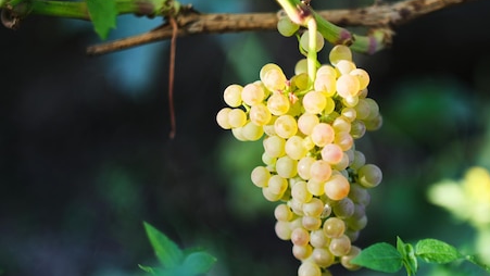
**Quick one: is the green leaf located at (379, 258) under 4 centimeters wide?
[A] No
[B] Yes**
B

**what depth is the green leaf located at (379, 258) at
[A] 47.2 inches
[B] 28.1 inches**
B

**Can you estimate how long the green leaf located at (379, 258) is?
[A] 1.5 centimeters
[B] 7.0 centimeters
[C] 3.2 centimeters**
C

